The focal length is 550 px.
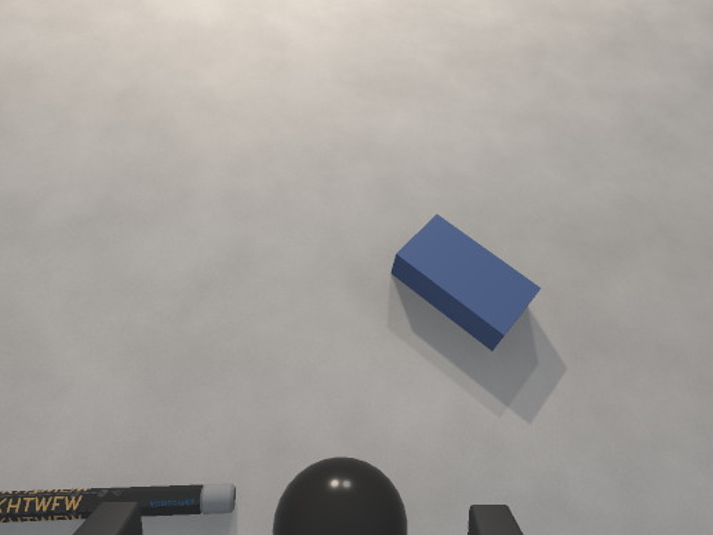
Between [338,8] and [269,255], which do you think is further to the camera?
[338,8]

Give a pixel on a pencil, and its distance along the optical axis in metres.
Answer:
[82,503], 0.186 metres

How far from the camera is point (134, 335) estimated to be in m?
0.228

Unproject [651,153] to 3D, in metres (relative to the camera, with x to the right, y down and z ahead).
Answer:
(0.169, -0.065, 0.312)

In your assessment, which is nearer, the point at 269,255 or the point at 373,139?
the point at 269,255

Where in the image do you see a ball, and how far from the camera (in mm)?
(339, 530), 157 mm

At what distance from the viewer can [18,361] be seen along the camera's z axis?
218 mm

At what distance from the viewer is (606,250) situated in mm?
273

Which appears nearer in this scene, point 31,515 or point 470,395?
point 31,515

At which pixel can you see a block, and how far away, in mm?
(464, 280), 236 mm

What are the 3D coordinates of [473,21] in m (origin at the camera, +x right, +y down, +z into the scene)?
(0.077, -0.162, 0.362)

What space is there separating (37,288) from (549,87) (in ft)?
0.964

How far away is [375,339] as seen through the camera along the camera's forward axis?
23.6cm

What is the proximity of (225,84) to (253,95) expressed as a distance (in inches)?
0.67

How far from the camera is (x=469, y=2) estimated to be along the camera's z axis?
0.373 meters

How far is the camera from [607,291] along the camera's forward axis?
0.852 feet

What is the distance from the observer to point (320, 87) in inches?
12.40

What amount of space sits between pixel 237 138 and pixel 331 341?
0.123 metres

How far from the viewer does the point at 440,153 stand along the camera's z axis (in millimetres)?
297

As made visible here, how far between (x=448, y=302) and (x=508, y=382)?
0.136ft
